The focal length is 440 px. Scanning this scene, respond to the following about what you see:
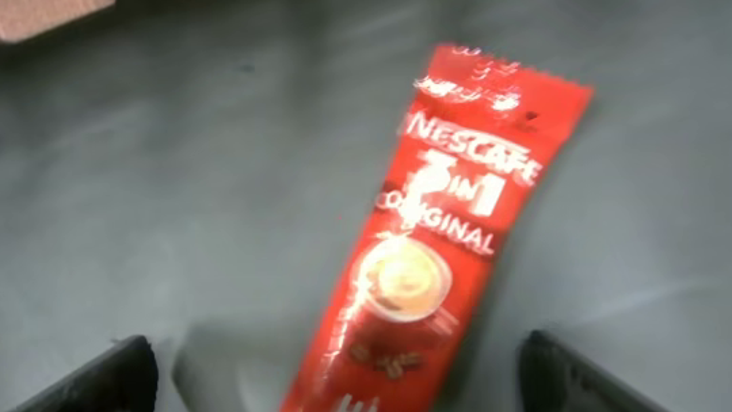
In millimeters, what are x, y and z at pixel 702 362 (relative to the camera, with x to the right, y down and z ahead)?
(70, 33, 94)

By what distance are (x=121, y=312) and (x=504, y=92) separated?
0.103 metres

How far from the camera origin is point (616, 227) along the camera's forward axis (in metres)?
0.099

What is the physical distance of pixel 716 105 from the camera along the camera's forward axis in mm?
101

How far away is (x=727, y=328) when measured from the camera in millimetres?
95

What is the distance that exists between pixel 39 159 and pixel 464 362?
115mm

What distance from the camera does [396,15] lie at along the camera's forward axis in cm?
10.7

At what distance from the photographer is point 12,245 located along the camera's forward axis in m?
0.105

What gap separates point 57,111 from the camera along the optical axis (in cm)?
10.8

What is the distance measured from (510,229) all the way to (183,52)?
0.090 meters

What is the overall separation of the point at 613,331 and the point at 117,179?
12.0 centimetres

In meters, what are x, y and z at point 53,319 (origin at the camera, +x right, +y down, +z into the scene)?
(-0.076, 0.027, 0.102)

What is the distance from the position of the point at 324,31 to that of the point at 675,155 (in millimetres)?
85

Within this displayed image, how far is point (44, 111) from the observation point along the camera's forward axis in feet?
0.355

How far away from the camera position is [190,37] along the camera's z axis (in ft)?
0.357

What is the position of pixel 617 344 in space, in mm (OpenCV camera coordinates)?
(53, 30, 96)

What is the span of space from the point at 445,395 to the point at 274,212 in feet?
0.185

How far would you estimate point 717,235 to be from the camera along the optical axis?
3.82 inches
